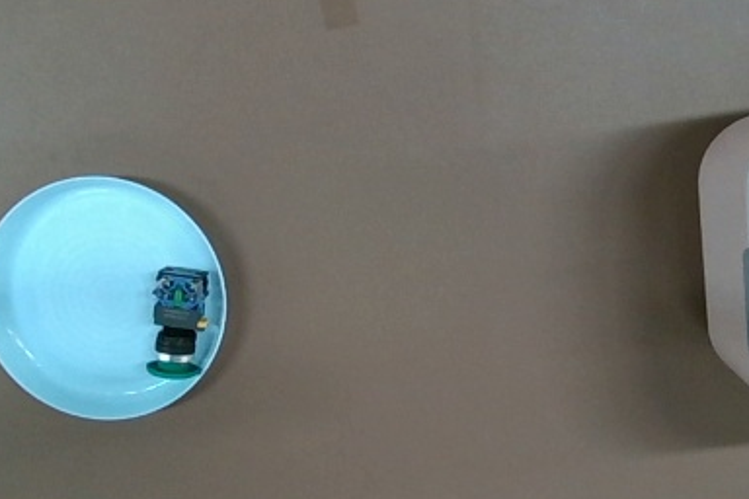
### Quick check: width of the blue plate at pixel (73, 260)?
184 millimeters

